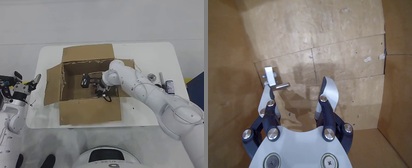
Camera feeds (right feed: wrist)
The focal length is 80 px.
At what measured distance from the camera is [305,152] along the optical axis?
0.07m

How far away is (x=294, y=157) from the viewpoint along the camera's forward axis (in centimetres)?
6.3
